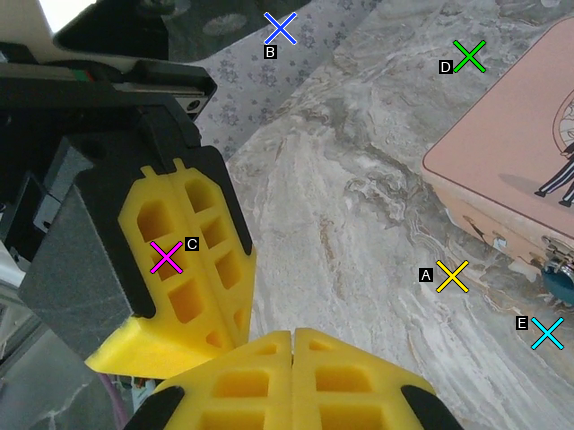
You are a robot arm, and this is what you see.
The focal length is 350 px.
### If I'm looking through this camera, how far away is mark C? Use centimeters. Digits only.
10.6

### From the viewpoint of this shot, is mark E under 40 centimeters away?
yes

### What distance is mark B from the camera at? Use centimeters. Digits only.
69.7

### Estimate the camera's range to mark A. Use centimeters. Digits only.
31.0

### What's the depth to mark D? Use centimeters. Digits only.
45.4

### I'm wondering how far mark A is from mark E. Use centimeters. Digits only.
7.9

